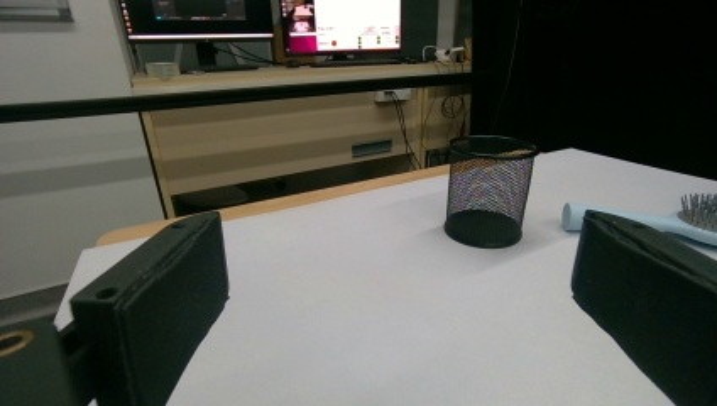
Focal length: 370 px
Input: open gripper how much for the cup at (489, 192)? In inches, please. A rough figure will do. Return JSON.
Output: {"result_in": 3}
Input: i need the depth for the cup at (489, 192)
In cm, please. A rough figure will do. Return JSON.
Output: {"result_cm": 35}
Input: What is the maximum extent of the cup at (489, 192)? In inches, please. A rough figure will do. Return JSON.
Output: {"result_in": 5}
